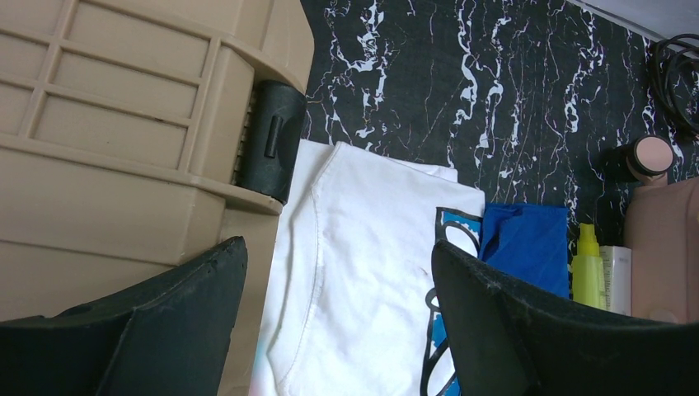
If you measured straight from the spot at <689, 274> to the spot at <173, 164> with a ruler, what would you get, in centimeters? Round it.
They're about 51 centimeters apart.

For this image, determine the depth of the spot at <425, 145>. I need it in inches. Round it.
I'd say 16 inches.

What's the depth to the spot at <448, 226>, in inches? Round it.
The depth is 15 inches.

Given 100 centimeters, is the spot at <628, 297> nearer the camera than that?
yes

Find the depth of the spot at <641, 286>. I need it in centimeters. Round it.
About 42 centimeters.

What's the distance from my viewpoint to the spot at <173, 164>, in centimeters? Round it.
I'd say 12 centimeters.

